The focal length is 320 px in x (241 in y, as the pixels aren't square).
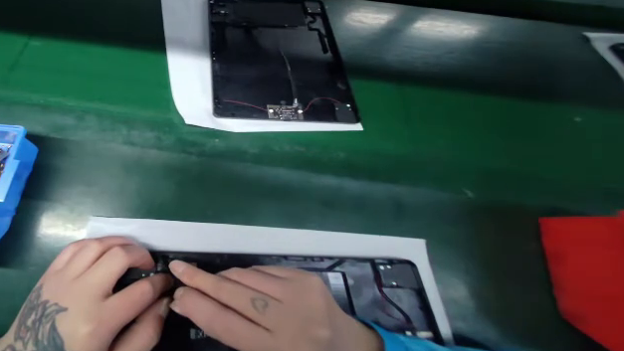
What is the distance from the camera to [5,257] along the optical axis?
0.710 ft

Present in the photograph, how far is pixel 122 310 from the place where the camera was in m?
0.202

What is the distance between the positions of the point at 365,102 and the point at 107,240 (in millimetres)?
324

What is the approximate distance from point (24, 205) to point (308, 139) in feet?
0.941

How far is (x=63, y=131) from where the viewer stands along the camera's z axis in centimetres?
24.4

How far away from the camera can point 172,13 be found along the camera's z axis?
1.067 ft

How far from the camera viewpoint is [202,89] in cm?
32.2

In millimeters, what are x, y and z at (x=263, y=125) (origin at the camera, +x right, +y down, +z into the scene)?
(-41, -63, 342)

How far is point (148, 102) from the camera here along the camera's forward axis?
0.289 meters

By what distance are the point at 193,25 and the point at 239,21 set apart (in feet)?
0.208

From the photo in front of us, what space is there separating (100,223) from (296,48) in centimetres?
34.0

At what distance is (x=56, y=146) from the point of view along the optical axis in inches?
9.45

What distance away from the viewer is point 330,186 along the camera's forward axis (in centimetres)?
35.7

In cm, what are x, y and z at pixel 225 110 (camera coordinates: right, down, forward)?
(-7.7, -8.3, 33.1)

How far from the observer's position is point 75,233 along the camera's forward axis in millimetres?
241

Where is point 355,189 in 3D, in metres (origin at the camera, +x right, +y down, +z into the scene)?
(0.036, 0.014, 0.367)
